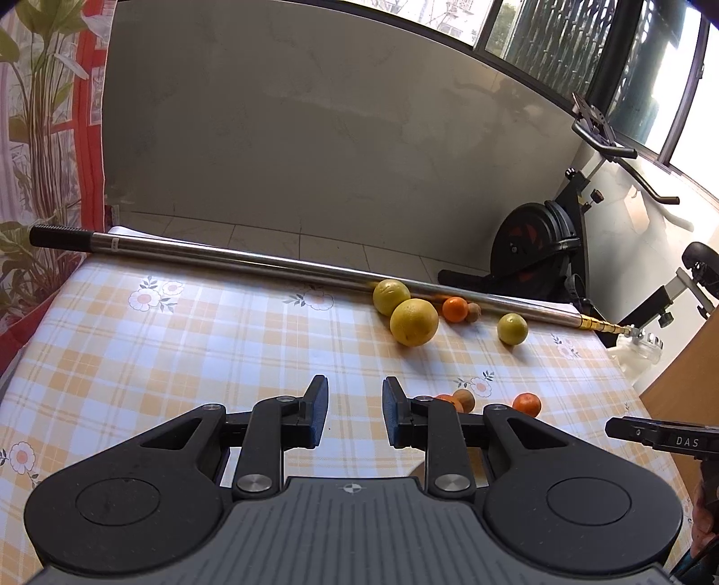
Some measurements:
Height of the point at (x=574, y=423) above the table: 0.000m
